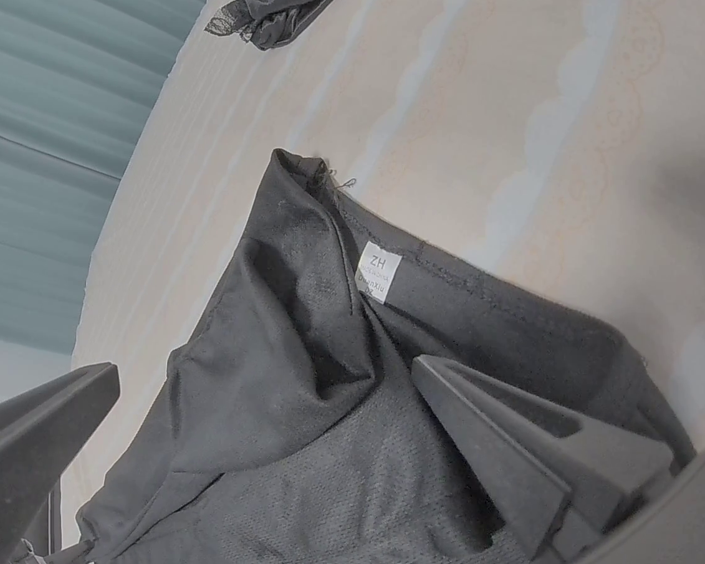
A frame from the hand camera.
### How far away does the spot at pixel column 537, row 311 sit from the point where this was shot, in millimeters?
The spot at pixel column 537, row 311 sits about 96 mm away.

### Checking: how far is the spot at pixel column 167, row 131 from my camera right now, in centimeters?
It's about 55.2 cm away.

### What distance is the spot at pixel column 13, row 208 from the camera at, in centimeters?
That's 104.7 cm.

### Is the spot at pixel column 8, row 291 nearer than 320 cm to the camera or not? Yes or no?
Yes.

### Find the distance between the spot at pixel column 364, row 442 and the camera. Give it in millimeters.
Looks like 119 mm.

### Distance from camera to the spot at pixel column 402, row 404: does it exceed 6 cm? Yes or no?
Yes.

